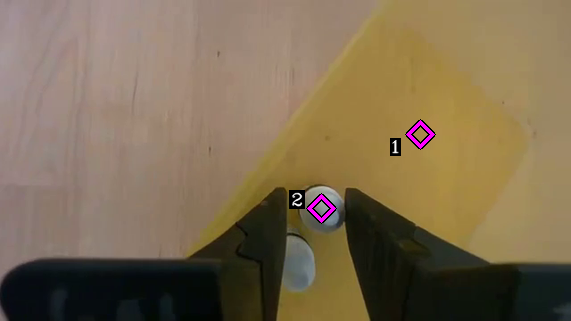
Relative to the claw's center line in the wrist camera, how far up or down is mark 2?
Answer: 0.003 m up
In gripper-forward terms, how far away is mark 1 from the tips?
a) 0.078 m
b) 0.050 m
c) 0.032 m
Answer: b
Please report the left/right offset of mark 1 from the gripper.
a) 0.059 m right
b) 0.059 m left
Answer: a
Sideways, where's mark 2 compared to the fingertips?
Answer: 0.002 m right
